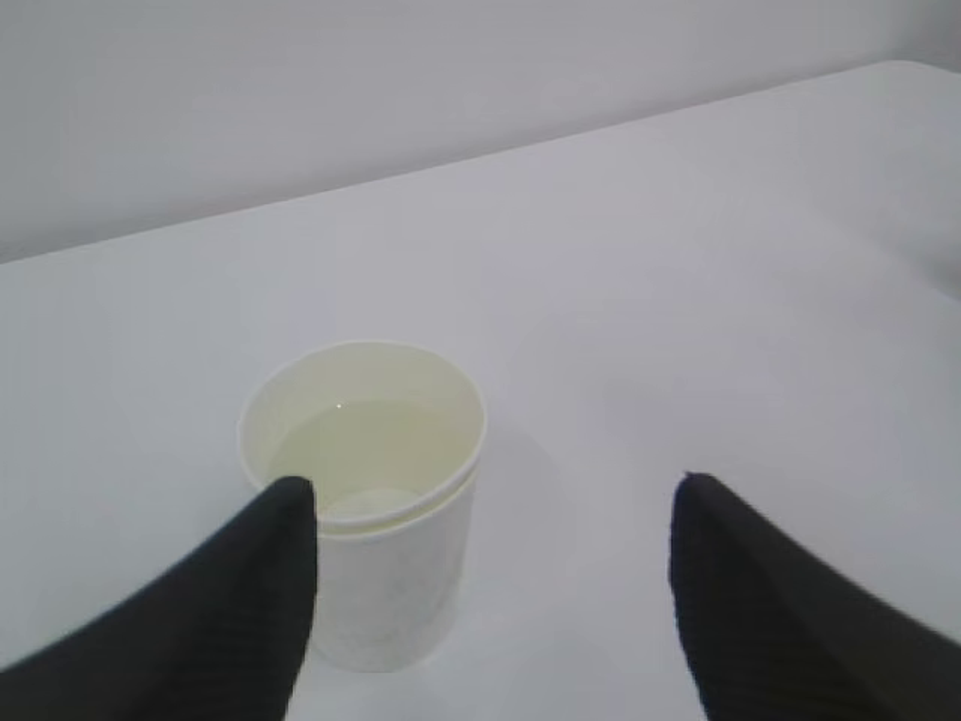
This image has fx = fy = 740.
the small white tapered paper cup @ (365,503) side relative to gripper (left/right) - left
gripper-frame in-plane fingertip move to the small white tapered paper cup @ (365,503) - left by 0.05 m; down by 0.09 m
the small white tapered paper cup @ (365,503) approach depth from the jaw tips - 0.14 m
